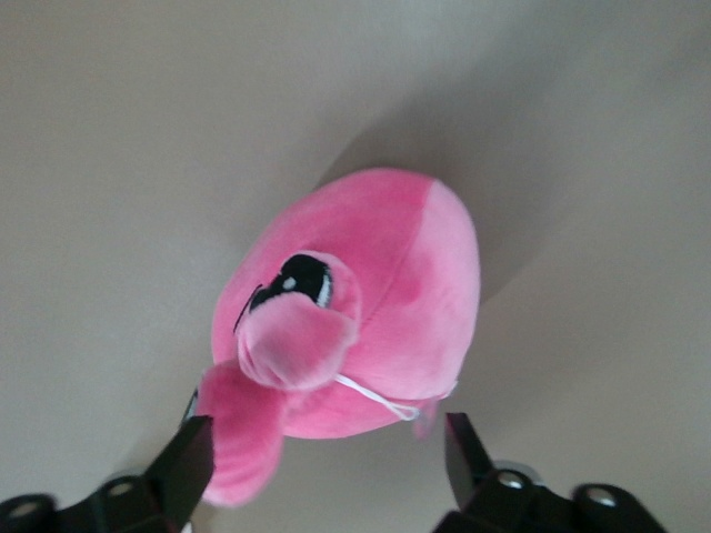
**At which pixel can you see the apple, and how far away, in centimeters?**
not in view

**Is point (x=474, y=129) nearer than 10cm to the camera or not?**
no

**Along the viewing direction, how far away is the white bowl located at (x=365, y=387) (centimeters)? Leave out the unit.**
not visible

**depth from camera for the pink toy located at (x=366, y=300)
Give it in centimeters. Leave out the unit.**
19.0

